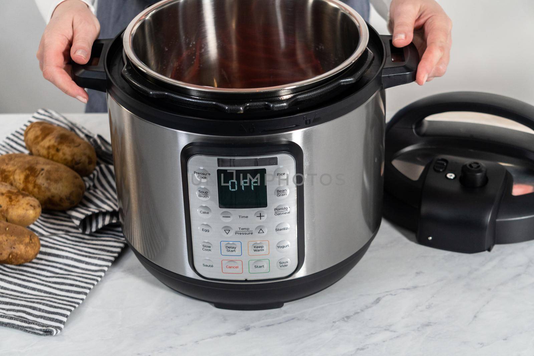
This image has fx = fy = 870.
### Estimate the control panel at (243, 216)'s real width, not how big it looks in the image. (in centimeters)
That'd be about 10.1 cm.

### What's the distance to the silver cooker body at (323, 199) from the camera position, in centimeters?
Close to 85.1 cm.

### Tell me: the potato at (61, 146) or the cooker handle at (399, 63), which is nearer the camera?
The cooker handle, by the look of it.

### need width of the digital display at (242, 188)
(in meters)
0.046 m wide.

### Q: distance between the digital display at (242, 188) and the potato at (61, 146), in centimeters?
I get 39.1 cm.

